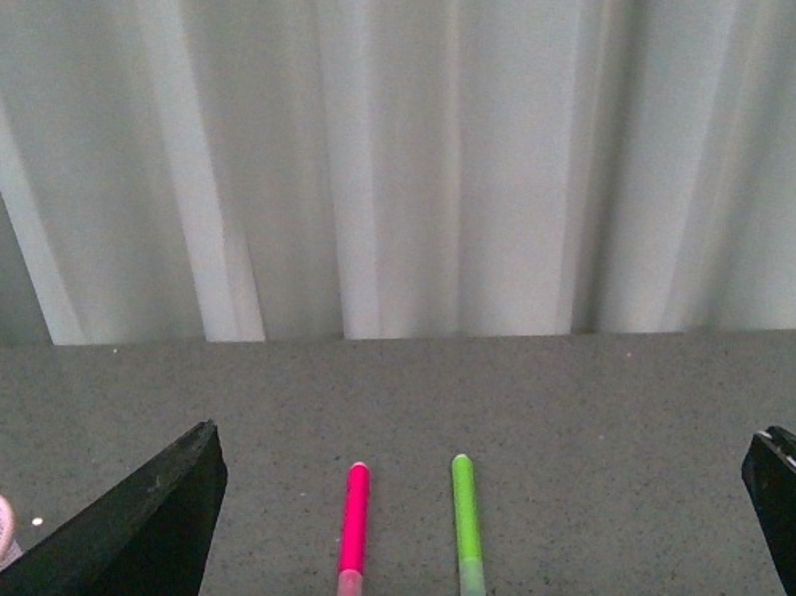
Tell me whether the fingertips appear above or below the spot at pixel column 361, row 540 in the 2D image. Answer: Above
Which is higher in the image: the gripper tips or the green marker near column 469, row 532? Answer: The gripper tips
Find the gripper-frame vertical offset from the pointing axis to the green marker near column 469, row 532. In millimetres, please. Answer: Down: 279 millimetres
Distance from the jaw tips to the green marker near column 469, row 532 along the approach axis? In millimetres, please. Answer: Approximately 216 millimetres
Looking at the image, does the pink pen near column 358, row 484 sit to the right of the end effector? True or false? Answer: False
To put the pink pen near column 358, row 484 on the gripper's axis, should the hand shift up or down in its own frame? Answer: Down
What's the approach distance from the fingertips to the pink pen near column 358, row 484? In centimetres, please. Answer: Approximately 26.2 centimetres
